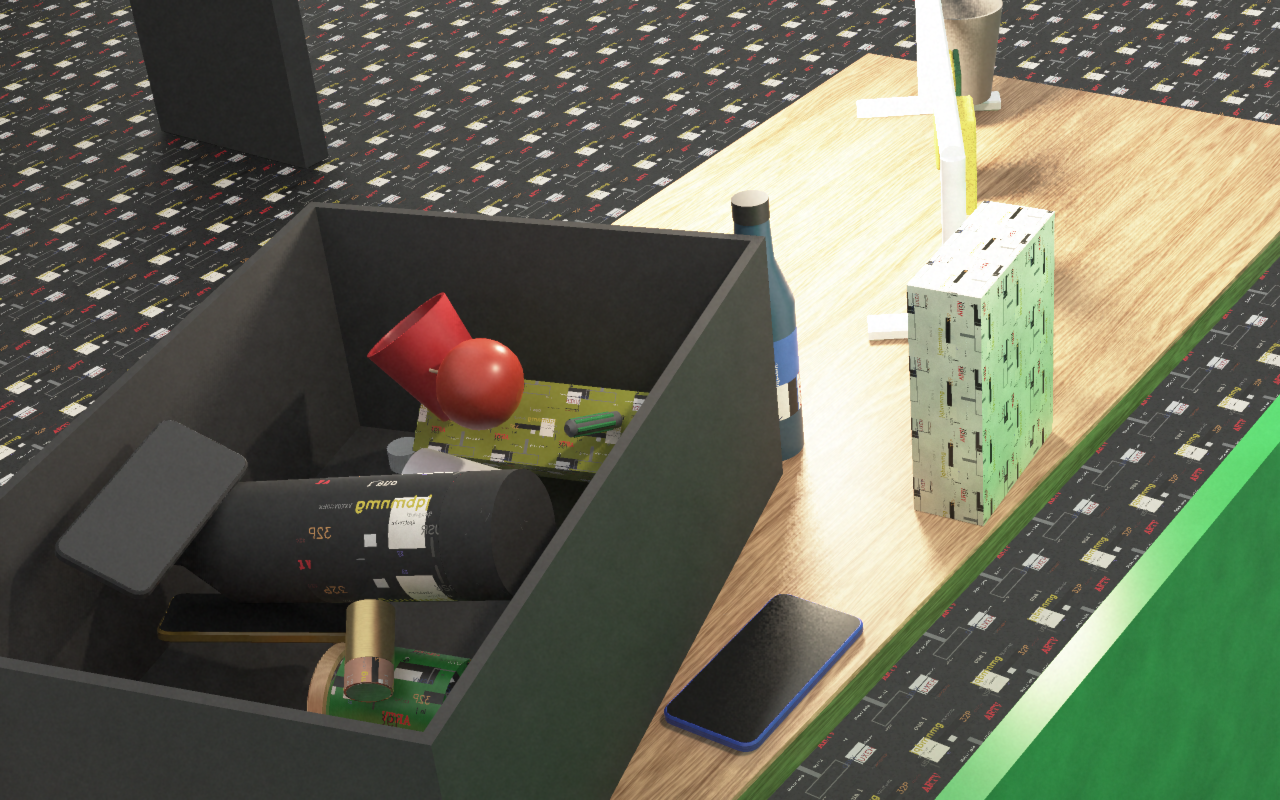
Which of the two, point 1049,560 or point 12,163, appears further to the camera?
point 12,163

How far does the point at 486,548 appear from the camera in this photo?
1.29 meters

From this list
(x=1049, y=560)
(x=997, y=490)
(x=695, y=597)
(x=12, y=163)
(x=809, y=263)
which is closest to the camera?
(x=695, y=597)

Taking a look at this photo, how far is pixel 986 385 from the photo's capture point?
1.49 meters

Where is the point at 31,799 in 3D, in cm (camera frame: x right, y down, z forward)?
(-37.3, 24.5, 121.4)

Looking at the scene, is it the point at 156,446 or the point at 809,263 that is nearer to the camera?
the point at 156,446

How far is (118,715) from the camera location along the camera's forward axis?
1.14 metres

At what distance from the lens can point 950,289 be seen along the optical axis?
1459 mm

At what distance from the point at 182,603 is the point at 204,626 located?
0.04m

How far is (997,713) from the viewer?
2.58 metres

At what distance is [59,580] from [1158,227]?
3.648 feet

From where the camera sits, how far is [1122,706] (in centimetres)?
106.6

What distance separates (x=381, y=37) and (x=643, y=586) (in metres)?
3.79

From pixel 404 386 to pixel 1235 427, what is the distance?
6.253ft

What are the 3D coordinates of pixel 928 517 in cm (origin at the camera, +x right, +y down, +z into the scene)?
(22.8, 9.3, 156.8)

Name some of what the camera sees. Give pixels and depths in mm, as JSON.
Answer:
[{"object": "screwdriver", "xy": [593, 424], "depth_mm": 1511}, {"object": "cup", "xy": [421, 349], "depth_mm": 1512}]

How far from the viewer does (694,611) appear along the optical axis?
4.785ft

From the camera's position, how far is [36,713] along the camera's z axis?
116.7cm
